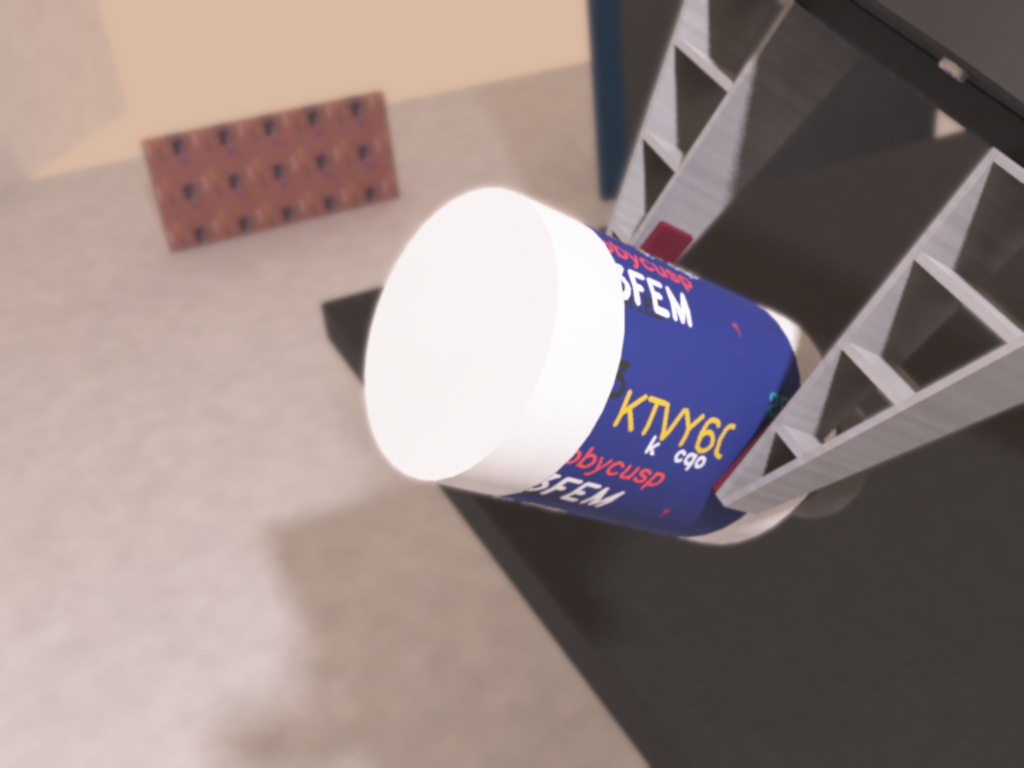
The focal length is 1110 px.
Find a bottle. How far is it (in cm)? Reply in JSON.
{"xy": [579, 373], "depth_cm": 17.3}
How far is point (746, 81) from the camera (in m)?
0.214
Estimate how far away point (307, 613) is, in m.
1.776
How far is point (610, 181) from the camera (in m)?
3.270
